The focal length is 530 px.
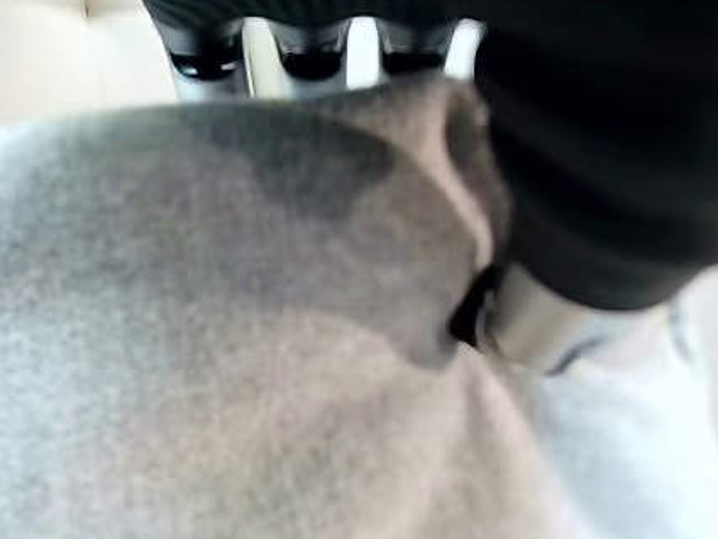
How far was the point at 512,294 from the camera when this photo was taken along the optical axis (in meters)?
0.10

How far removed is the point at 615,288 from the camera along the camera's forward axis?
7.8 centimetres

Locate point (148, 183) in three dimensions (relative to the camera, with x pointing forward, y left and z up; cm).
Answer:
(10.3, 3.9, 1.6)

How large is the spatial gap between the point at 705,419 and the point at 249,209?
108mm

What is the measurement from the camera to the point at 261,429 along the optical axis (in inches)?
3.82

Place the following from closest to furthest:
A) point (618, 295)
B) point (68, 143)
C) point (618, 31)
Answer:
point (618, 31) → point (618, 295) → point (68, 143)

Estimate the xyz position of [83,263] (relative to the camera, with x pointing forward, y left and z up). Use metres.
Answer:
(0.102, 0.050, 0.001)

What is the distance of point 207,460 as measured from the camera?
0.09 metres

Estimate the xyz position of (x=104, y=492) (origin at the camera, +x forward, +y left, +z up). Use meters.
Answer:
(0.090, 0.041, -0.036)

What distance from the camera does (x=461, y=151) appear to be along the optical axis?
0.11 metres

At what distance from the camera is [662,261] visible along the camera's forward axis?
6.7cm

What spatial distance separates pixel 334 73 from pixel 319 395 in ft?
0.22

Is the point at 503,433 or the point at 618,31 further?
the point at 503,433

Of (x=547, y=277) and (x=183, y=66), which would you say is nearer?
(x=547, y=277)

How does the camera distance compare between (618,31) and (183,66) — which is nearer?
(618,31)

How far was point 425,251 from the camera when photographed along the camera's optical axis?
0.11 m

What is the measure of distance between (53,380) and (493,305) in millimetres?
80

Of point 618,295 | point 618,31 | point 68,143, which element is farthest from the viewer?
point 68,143

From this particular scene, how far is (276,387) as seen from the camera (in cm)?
9.9

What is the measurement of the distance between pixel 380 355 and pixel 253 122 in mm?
53

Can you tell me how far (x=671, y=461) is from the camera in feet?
0.35

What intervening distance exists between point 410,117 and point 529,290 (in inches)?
1.70

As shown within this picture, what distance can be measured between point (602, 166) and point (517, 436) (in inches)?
2.58
